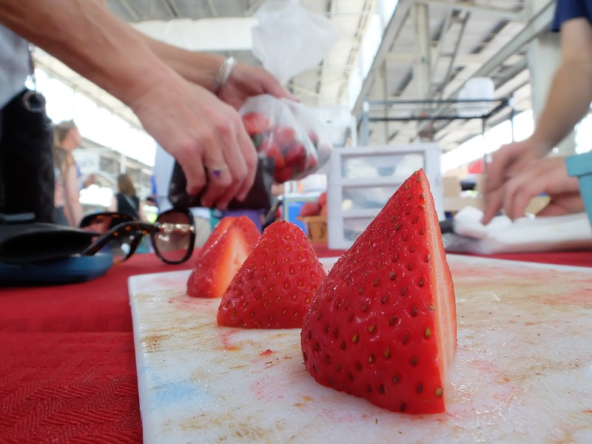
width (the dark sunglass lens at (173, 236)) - 5.6 centimeters.
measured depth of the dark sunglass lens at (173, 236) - 72.7 centimeters.
